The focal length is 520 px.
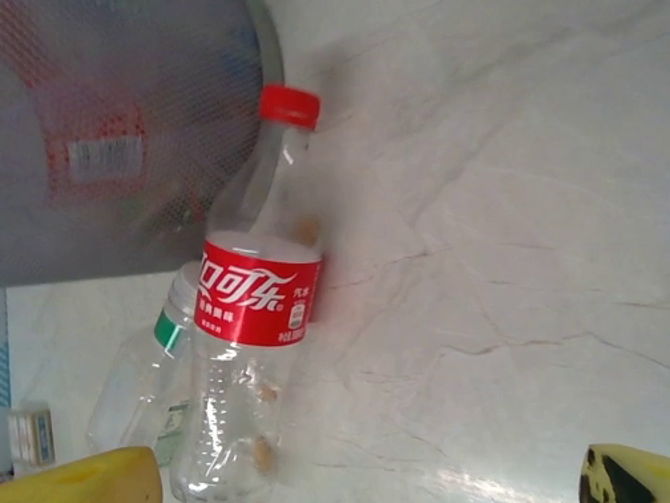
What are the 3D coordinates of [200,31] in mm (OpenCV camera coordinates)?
(-72, -118, 289)

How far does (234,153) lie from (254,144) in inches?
0.55

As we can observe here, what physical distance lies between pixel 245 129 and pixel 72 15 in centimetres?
10.2

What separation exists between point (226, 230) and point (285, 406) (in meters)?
0.116

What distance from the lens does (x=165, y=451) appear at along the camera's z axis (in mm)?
341

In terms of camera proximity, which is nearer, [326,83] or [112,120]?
[112,120]

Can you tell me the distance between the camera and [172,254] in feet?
1.082

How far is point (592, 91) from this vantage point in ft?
0.657

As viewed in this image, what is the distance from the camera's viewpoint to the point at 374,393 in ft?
0.899

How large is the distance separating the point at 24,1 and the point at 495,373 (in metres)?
0.254

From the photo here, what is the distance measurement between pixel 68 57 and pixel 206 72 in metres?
0.071

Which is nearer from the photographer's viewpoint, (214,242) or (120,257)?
(214,242)

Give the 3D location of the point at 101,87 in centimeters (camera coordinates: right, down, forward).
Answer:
(-11.1, -7.8, 25.8)

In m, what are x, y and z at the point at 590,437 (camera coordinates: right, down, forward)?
(0.102, 0.074, 0.199)

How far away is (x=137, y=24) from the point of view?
0.265 metres

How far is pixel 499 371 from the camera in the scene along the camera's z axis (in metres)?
0.226

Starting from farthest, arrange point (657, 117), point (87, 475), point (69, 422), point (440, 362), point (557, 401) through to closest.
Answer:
1. point (69, 422)
2. point (440, 362)
3. point (557, 401)
4. point (657, 117)
5. point (87, 475)

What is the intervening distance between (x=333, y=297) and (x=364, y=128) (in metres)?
0.093

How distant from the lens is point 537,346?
21.4cm

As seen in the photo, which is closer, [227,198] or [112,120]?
[112,120]

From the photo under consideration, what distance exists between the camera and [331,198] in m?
0.294

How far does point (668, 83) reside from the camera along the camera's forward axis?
0.183 m

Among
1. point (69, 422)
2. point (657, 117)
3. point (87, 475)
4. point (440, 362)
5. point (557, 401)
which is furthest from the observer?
point (69, 422)
